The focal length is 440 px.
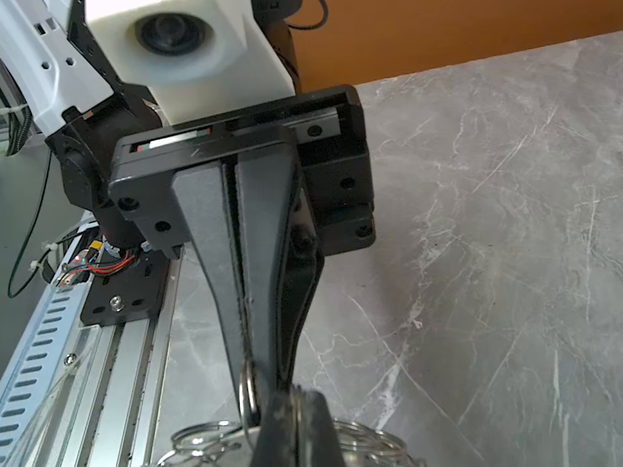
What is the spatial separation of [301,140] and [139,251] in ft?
1.03

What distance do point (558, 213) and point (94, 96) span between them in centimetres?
41.4

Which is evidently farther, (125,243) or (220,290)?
(125,243)

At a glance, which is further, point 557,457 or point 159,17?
point 557,457

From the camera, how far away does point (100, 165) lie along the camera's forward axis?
34.3cm

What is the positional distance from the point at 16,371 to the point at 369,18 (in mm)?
599

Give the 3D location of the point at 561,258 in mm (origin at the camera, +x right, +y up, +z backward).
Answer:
(203, -16, -373)

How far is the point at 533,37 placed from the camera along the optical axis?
0.70 m

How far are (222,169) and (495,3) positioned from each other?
0.68m

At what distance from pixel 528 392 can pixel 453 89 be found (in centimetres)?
39.9

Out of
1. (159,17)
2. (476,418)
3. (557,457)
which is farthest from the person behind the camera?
(476,418)

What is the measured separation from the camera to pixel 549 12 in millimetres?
678

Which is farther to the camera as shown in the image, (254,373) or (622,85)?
(622,85)

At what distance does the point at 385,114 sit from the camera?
0.57 m

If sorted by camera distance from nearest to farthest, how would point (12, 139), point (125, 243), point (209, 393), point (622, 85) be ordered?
point (209, 393) < point (125, 243) < point (622, 85) < point (12, 139)

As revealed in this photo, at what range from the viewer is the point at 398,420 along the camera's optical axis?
305 mm

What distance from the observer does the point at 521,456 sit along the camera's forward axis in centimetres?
28.2

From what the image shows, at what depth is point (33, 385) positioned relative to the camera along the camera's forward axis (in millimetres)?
361

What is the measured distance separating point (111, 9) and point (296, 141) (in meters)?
0.08

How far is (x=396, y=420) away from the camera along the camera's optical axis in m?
0.30

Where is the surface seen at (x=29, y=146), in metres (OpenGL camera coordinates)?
(-0.433, 0.126, -0.649)

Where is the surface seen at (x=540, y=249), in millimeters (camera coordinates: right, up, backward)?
(192, -9, -383)

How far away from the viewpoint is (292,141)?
6.15 inches
